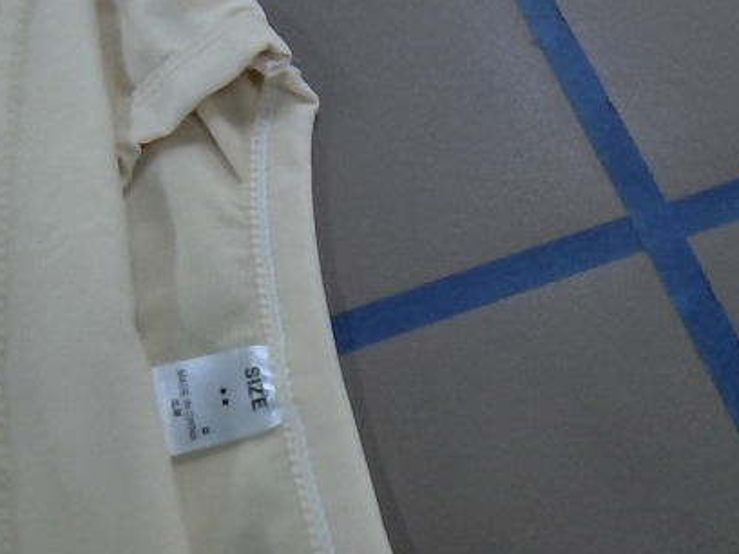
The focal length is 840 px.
(1) Check if the spot at 239,241 is closer to camera than the spot at 4,553. Reply YES or NO.
Solution: NO.
(2) In this picture, how far from the camera is the spot at 453,156? Use cm.
Solution: 21.2
(3) Looking at this photo, is the spot at 723,455 or the spot at 192,248 farther from where the picture was taken?
Solution: spot at 192,248
(4) Quick one: depth of the spot at 640,178? Use cm.
Solution: 20.3
(5) Give me the range from the camera to the spot at 412,326. Use cm.
Solution: 19.4
